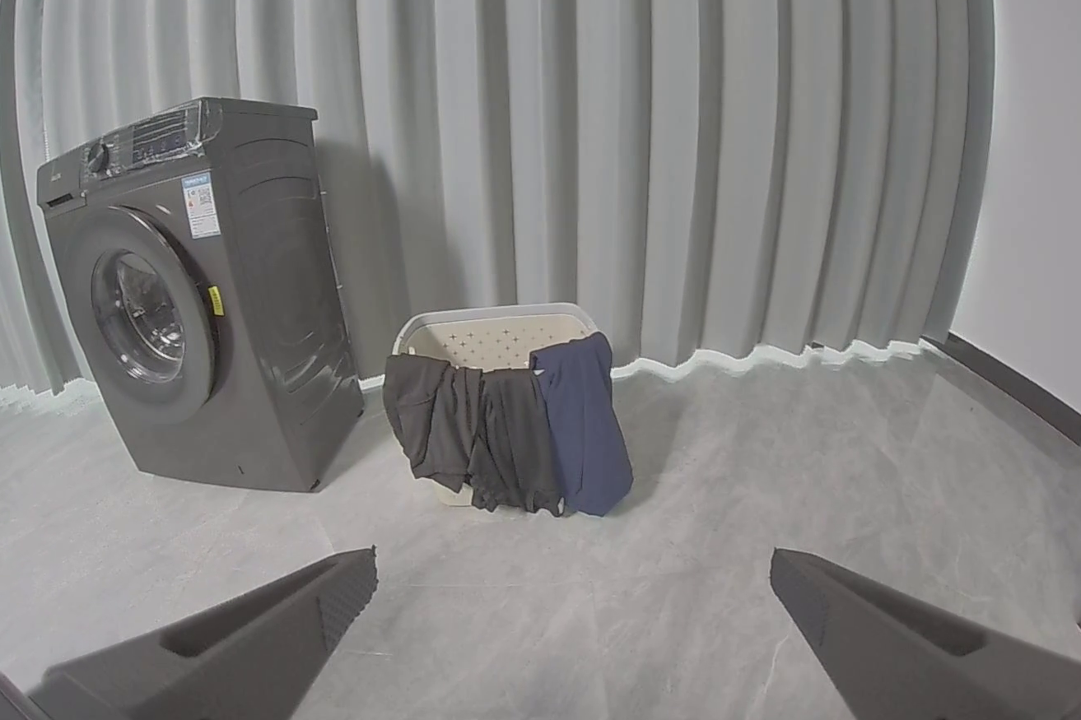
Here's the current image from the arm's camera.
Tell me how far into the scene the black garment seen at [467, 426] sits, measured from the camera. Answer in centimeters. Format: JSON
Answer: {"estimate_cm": 72.2}
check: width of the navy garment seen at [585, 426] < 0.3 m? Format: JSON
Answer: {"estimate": true}
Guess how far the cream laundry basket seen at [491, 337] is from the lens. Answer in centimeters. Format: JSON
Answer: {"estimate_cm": 97.4}
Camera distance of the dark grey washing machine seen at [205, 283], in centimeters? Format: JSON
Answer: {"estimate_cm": 65.1}
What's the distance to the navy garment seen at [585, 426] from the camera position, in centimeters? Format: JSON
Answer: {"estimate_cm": 74.7}
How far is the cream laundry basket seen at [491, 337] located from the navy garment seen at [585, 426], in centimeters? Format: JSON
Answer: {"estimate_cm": 34.3}
